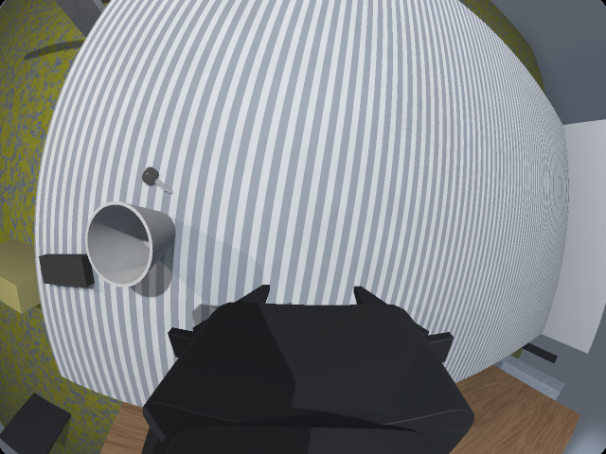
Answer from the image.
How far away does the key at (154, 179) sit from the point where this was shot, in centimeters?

25.6

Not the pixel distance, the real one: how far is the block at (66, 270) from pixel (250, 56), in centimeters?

41.5

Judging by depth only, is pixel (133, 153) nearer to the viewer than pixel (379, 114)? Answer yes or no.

yes

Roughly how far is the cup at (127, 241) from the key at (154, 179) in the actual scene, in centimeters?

8.8

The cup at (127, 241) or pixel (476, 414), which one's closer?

cup at (127, 241)

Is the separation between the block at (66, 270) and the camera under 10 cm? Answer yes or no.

no

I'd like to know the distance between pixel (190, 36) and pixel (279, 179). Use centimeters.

27.6

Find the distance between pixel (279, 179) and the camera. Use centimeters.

30.0

